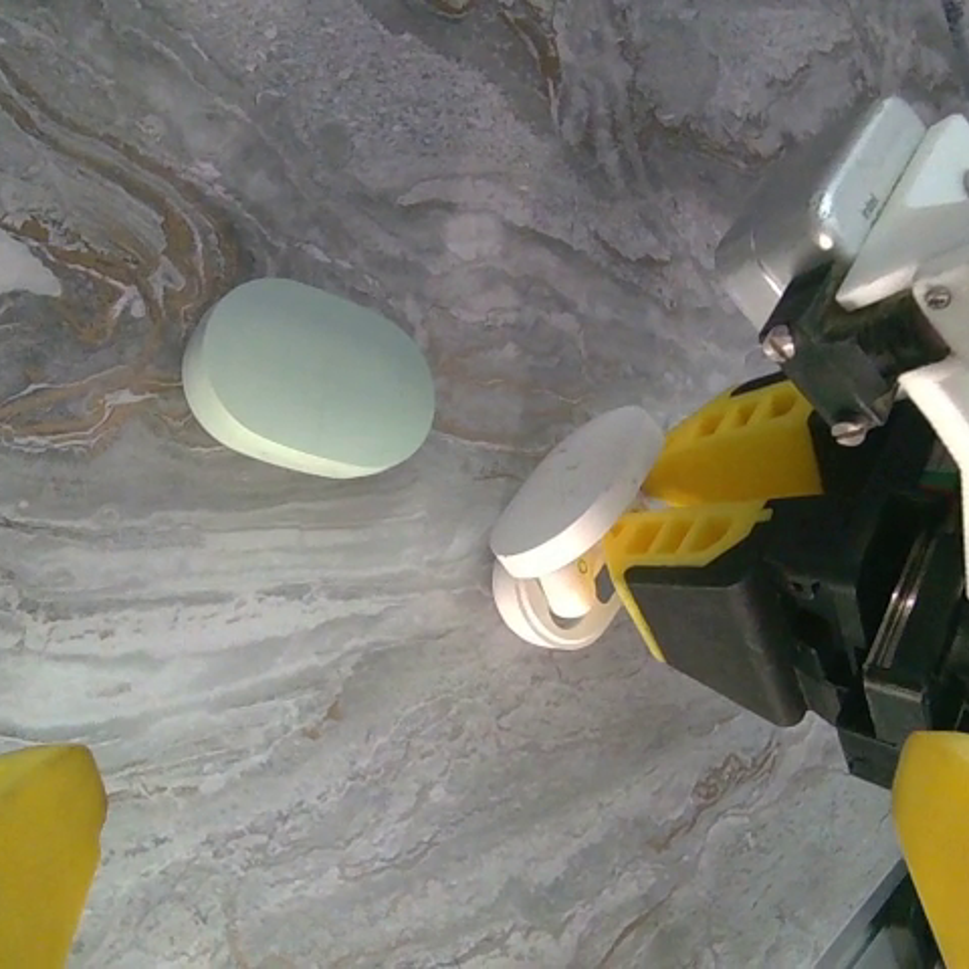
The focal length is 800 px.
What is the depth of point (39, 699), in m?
0.163
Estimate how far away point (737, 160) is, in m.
0.343
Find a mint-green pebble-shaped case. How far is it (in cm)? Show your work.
Pixel: (307, 378)
Edge pixels: (191, 338), (431, 428)
Span in the image = √((431 - 191)² + (428 - 338)²) = 256 px
Real span ≈ 6.0 cm
Depth = focal length × real span / span in the image = 800 × 6.0 / 256 = 18.8 cm
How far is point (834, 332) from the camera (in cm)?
11.9
